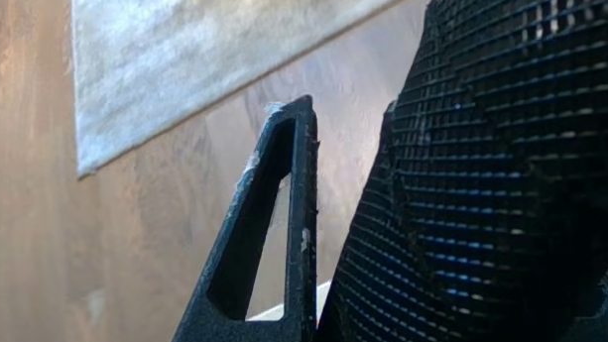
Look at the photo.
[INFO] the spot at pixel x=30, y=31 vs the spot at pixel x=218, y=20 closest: spot at pixel x=218, y=20
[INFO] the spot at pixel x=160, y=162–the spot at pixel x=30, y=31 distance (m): 1.12
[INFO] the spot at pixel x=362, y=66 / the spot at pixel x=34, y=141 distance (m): 1.20
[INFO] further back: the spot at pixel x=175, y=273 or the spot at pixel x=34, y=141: spot at pixel x=34, y=141
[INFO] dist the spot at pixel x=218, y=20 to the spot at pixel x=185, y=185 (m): 0.62
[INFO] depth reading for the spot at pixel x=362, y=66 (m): 1.71
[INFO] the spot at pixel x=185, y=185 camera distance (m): 1.77
